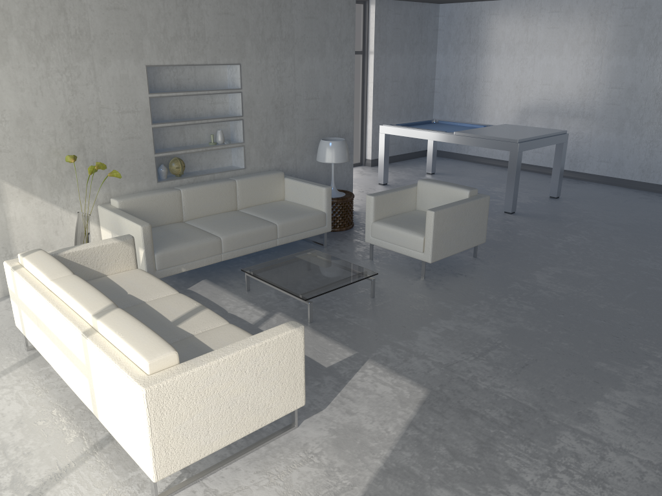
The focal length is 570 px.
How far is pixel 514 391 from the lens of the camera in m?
3.20

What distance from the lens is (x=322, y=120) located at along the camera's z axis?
616 centimetres

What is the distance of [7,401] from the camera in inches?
122

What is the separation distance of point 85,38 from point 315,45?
2326 millimetres

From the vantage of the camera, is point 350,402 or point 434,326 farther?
point 434,326

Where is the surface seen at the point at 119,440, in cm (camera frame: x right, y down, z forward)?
(-92, 84, 251)

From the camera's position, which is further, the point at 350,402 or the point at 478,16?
the point at 478,16

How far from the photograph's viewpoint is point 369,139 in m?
9.15

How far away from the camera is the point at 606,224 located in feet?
20.5

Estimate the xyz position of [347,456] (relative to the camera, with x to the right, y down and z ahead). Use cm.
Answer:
(8, 98, 269)

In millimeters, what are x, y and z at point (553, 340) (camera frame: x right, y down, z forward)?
(1465, 606, 3770)

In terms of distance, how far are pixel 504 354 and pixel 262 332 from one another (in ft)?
5.68

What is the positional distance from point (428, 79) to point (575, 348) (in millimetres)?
6965

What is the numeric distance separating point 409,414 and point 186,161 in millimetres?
3442

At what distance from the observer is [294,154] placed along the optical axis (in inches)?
237

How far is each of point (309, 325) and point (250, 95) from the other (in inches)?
101

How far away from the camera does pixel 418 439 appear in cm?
281

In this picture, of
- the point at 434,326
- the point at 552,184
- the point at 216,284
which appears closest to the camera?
the point at 434,326

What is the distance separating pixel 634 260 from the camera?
5.19 metres

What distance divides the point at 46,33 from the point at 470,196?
3.55 metres

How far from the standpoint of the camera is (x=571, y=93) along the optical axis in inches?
322

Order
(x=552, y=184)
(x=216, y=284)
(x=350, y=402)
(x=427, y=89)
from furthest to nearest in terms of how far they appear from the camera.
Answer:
(x=427, y=89), (x=552, y=184), (x=216, y=284), (x=350, y=402)

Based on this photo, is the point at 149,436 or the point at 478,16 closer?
the point at 149,436
